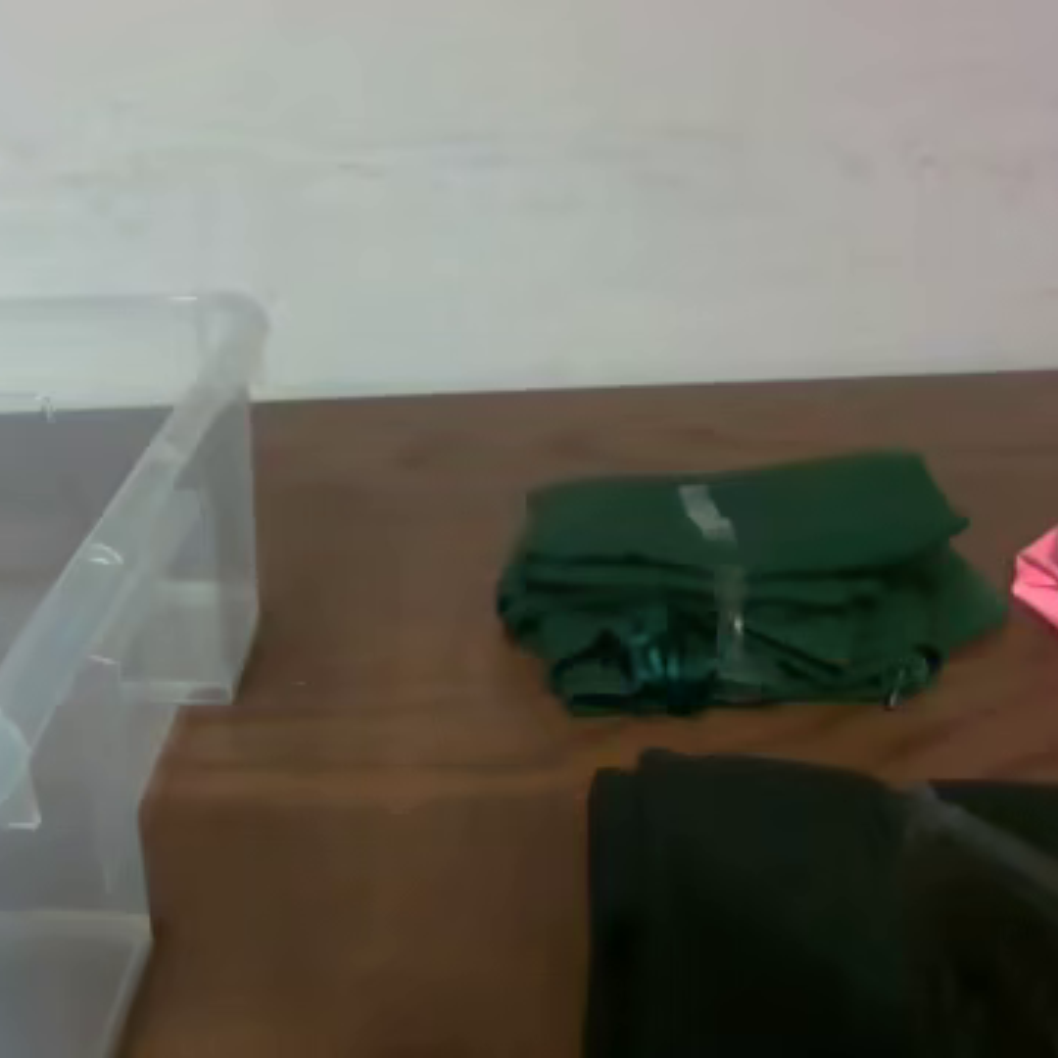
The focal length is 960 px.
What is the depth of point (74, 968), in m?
0.221
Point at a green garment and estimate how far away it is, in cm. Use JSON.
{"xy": [756, 586], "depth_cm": 34.5}
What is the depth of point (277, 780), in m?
0.338
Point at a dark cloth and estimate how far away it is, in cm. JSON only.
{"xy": [747, 953], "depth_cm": 23.5}
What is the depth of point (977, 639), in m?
0.384
